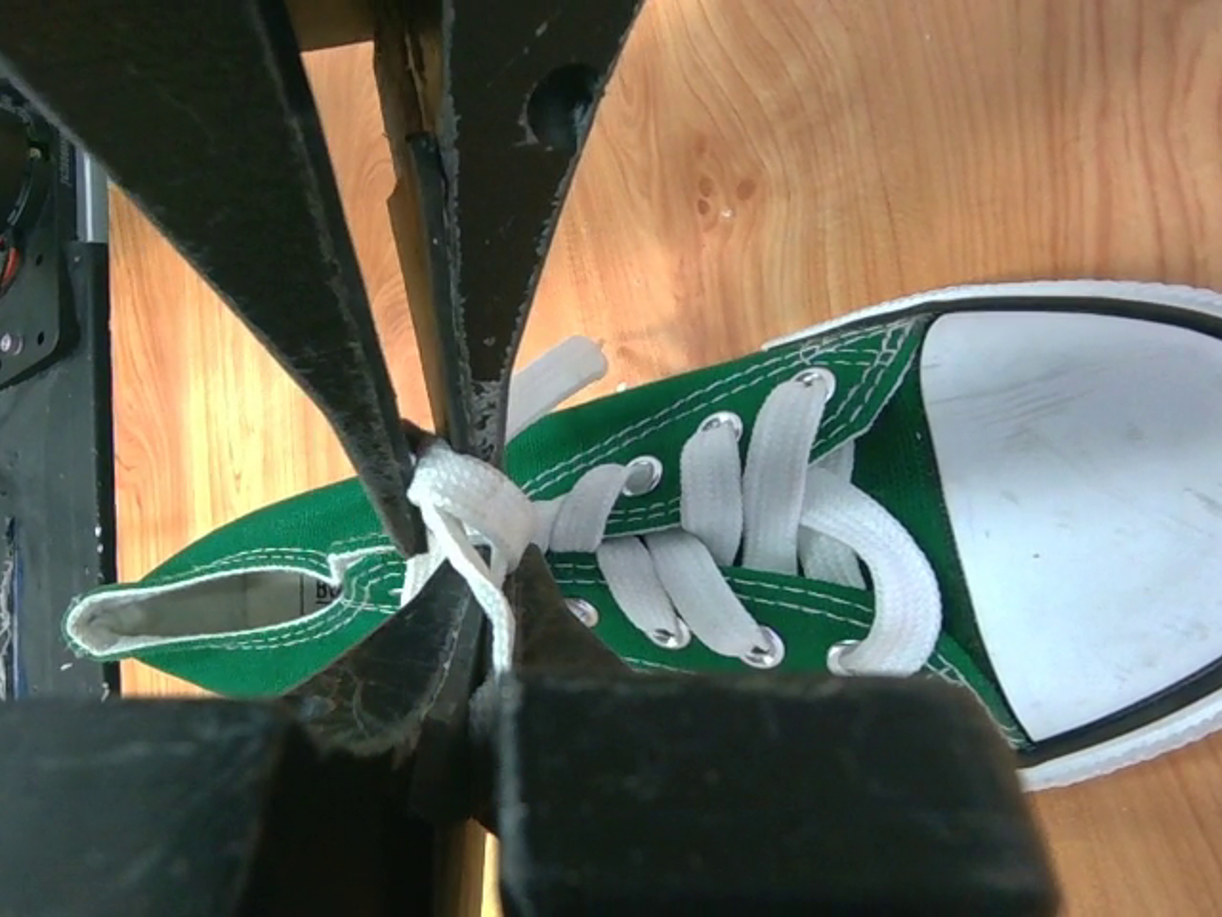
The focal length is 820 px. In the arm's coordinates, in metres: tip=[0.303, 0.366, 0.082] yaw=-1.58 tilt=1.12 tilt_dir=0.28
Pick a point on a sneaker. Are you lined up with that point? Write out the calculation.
Sneaker: at (995, 491)
Where the gripper would land if lowered vertically: (647, 563)
Error right in the picture ~ 0.079 m
Error up in the picture ~ 0.008 m
Picture right, in the arm's axes = (cos(yaw), sin(yaw)) = (cos(-1.58), sin(-1.58)) = (-0.009, -1.000)
Picture up, in the arm's axes = (-sin(yaw), cos(yaw)) = (1.000, -0.009)
Move = error right * picture right + error up * picture up = 0.079 * (-0.009, -1.000) + 0.008 * (1.000, -0.009) = (0.007, -0.079) m
Goal = tip + move = (0.303, 0.366) + (0.007, -0.079) = (0.310, 0.287) m
Distance to move = sqrt(0.007**2 + (-0.079)**2) = 0.079 m
Lined up (within 0.02 m)? 0.079 >= 0.02, so no
